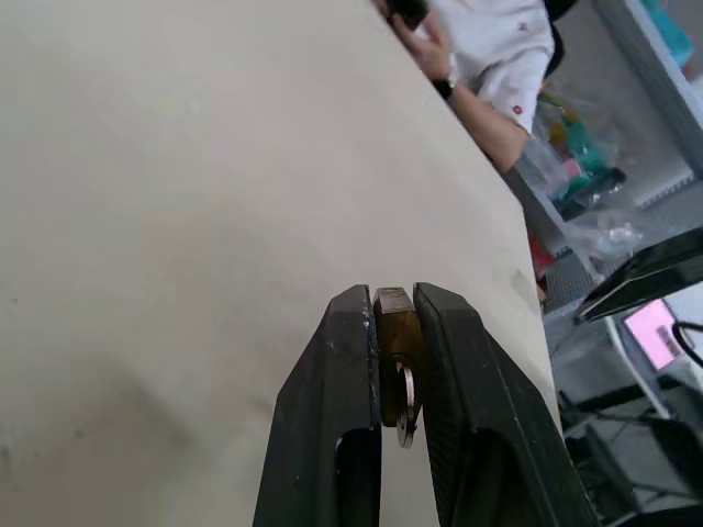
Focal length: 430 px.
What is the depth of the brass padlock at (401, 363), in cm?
8.7
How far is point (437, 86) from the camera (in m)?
0.750
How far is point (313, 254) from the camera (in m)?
0.188
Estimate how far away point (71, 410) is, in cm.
9.3
